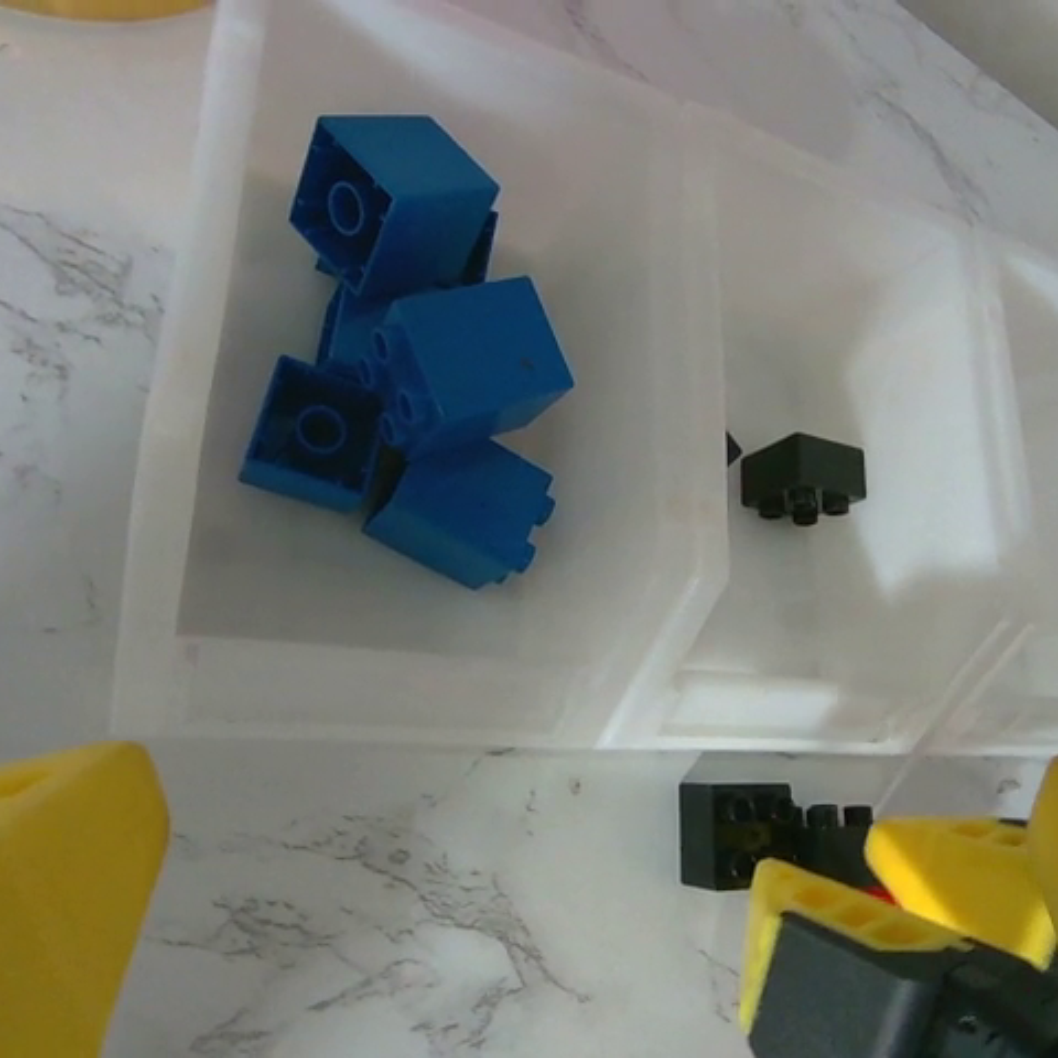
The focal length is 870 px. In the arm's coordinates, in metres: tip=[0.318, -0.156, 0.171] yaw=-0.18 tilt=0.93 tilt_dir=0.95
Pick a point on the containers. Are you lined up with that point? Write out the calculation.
Containers: pixel (657, 684)
Spot straight below the gripper: (297, 786)
Offset right in the picture ≈ 0.080 m
Offset up in the picture ≈ 0.027 m
Picture right, in the arm's axes = (cos(yaw), sin(yaw)) = (cos(-0.18), sin(-0.18)) = (0.984, -0.179)
Picture up, in the arm's axes = (-sin(yaw), cos(yaw)) = (0.179, 0.984)
Move = offset right · picture right + offset up · picture up = 0.080 · (0.984, -0.179) + 0.027 · (0.179, 0.984) = (0.084, 0.012) m
New position = tip + move = (0.318, -0.156) + (0.084, 0.012) = (0.402, -0.144) m
Distance to move = √(0.084² + 0.012²) = 0.085 m
Lined up (within 0.02 m)? 0.085 ≥ 0.02, so no
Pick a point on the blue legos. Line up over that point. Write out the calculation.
Blue legos: pixel (415, 353)
Spot straight below the gripper: (297, 786)
Offset right in the picture ≈ 0.002 m
Offset up in the picture ≈ 0.098 m
Picture right, in the arm's axes = (cos(yaw), sin(yaw)) = (cos(-0.18), sin(-0.18)) = (0.984, -0.179)
Picture up, in the arm's axes = (-sin(yaw), cos(yaw)) = (0.179, 0.984)
Move = offset right · picture right + offset up · picture up = 0.002 · (0.984, -0.179) + 0.098 · (0.179, 0.984) = (0.020, 0.096) m
New position = tip + move = (0.318, -0.156) + (0.020, 0.096) = (0.338, -0.060) m
Distance to move = √(0.020² + 0.096²) = 0.098 m
Lined up before the move (within 0.02 m)? 0.098 ≥ 0.02, so no
